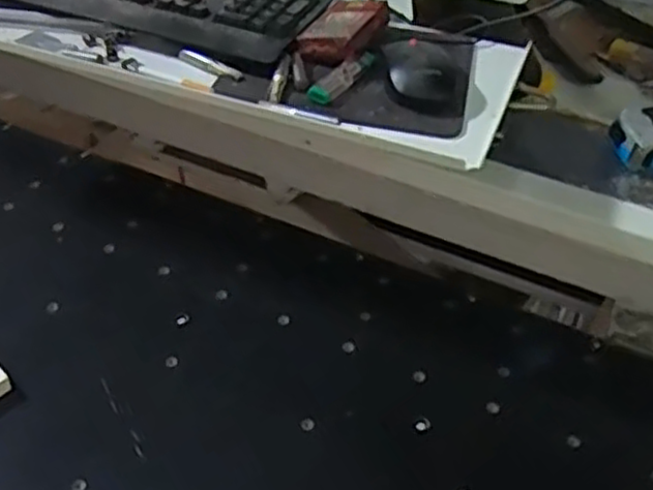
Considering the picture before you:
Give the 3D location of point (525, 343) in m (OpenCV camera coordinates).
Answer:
(0.195, 0.097, 0.789)

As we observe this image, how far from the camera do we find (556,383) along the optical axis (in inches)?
29.99

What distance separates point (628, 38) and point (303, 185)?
535mm

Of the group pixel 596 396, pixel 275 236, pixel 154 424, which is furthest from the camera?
pixel 275 236

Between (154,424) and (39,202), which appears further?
(39,202)

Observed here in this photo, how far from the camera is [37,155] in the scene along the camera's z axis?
96.1cm

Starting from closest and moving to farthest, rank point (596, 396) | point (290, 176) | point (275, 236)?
point (596, 396) < point (275, 236) < point (290, 176)

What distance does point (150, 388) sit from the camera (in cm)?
71.0

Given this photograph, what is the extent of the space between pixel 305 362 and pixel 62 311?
10.08 inches

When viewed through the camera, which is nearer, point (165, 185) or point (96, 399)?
point (96, 399)

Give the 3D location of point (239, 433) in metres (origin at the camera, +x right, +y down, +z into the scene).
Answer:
(-0.078, 0.166, 0.683)

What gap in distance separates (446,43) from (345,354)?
1.034ft

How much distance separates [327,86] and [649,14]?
0.558 metres

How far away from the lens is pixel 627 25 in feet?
3.203

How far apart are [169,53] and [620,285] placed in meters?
0.750

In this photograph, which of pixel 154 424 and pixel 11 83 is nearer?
pixel 154 424

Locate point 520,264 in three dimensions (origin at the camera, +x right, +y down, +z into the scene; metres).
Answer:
(0.296, 0.027, 1.216)

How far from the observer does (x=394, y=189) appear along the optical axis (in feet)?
3.878

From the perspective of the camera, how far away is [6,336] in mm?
746

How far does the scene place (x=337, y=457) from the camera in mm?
678

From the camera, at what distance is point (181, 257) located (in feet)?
2.720

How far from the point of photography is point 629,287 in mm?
1139

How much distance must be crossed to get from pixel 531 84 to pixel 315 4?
24.5cm
